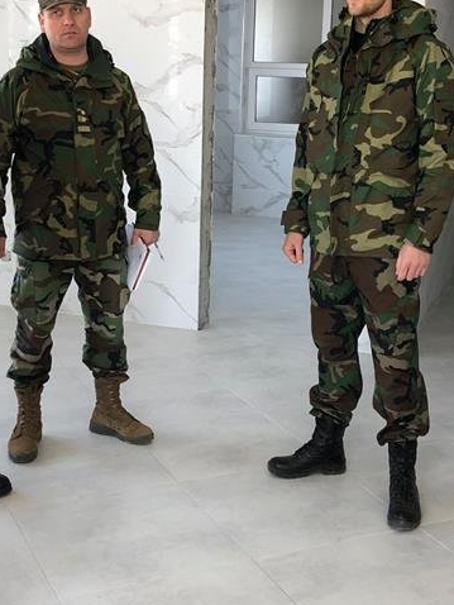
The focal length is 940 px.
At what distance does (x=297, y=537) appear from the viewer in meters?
2.76

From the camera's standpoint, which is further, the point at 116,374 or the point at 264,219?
the point at 264,219

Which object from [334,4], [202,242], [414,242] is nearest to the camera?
[414,242]

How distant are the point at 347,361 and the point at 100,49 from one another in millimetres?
1298

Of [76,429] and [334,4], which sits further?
[334,4]

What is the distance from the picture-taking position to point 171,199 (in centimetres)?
490

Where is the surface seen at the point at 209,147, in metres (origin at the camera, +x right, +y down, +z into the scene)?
(-0.09, -0.81, 4.88)

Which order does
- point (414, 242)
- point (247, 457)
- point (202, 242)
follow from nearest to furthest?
point (414, 242), point (247, 457), point (202, 242)

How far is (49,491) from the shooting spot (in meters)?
3.02

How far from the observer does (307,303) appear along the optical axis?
5592 mm

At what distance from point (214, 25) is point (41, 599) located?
3.25 metres

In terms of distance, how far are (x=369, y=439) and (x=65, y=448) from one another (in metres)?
1.12

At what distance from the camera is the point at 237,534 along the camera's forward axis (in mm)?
2774

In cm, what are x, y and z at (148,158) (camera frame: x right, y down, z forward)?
(-27, -50, 325)

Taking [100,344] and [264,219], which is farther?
[264,219]

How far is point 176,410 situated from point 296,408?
49cm

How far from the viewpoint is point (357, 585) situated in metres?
2.52

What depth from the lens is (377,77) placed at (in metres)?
2.65

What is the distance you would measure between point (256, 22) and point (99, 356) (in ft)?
18.5

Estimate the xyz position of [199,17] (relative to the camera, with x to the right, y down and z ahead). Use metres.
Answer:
(-0.14, -1.42, 4.68)

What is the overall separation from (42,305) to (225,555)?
1.05 meters

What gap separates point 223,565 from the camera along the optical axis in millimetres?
2606

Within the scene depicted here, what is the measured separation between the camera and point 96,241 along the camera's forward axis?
3.11 metres
